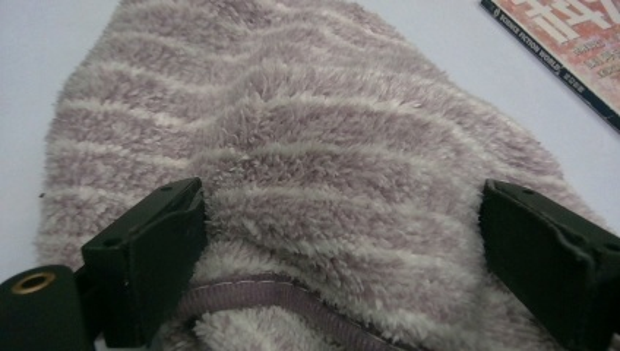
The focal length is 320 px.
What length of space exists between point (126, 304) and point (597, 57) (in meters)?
0.231

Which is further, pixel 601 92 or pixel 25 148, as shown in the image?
pixel 601 92

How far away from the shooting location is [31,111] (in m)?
0.138

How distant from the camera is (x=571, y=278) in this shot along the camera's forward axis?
62 millimetres

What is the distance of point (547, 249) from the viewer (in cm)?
6.8

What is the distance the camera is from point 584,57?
0.166 m

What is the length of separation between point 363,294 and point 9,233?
4.94 inches

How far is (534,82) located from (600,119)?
34 mm

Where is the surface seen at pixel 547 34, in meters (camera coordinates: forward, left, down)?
(0.174, -0.131, -0.078)

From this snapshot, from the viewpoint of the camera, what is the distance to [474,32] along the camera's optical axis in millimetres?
183

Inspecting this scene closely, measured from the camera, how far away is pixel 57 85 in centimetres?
14.6

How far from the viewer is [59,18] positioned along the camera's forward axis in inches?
6.64

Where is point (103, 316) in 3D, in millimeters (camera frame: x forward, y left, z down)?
(60, 40, 27)

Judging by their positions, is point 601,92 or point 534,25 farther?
point 534,25

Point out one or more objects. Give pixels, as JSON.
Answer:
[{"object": "striped fuzzy cloth", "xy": [293, 160]}]

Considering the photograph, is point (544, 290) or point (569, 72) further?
point (569, 72)

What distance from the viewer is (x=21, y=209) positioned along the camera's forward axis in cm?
11.7
